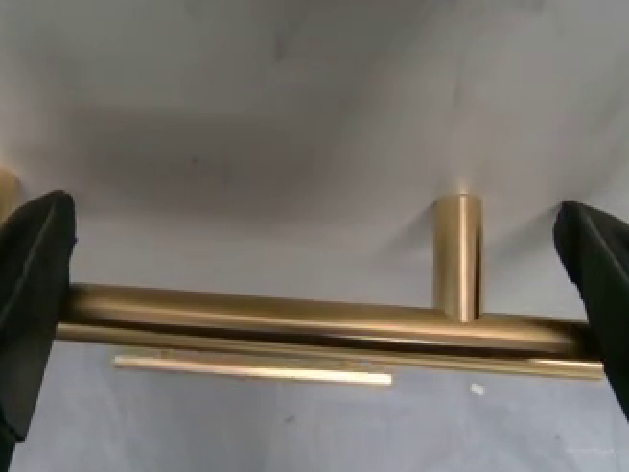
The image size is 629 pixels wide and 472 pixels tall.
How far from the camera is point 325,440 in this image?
49.3 cm

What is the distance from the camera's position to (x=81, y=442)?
0.481 metres

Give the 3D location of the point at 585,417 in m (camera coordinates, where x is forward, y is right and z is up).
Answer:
(0.511, 0.214, -0.144)

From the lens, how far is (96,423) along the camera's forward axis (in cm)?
48.7

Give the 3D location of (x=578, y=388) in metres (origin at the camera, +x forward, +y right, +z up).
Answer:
(0.516, 0.210, -0.122)

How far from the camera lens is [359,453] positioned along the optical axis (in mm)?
491

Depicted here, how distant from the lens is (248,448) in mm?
488

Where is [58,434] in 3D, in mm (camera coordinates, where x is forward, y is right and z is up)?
(482, -203, -157)

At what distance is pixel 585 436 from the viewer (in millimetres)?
506

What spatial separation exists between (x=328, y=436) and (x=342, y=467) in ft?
0.082

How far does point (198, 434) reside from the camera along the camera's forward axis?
489 millimetres

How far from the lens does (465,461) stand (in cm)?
49.4

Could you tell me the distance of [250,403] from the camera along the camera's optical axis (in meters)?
0.499
